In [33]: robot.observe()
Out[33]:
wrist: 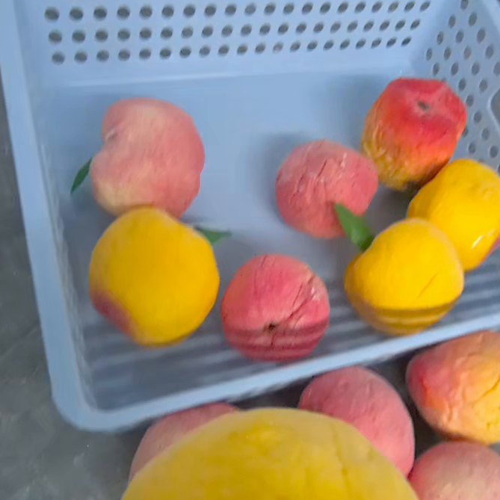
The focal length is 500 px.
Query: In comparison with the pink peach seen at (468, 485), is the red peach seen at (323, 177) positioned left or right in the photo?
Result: left
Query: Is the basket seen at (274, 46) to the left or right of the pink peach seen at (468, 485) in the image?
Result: left
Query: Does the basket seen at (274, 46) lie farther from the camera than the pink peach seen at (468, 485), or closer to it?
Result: farther
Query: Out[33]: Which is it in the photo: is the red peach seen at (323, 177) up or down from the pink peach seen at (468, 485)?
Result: up
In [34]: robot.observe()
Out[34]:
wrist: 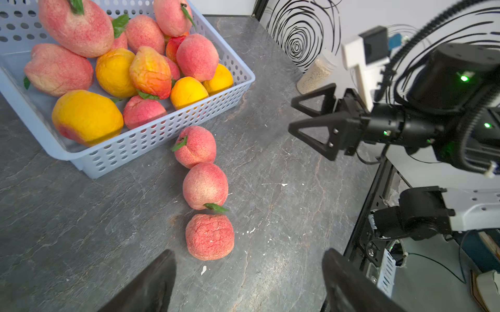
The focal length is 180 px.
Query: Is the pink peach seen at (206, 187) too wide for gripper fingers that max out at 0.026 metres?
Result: Yes
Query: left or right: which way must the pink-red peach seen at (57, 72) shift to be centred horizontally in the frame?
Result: right
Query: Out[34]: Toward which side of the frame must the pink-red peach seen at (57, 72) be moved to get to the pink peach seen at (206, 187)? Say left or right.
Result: right
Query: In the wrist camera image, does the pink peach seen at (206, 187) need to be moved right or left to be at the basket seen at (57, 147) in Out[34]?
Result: left
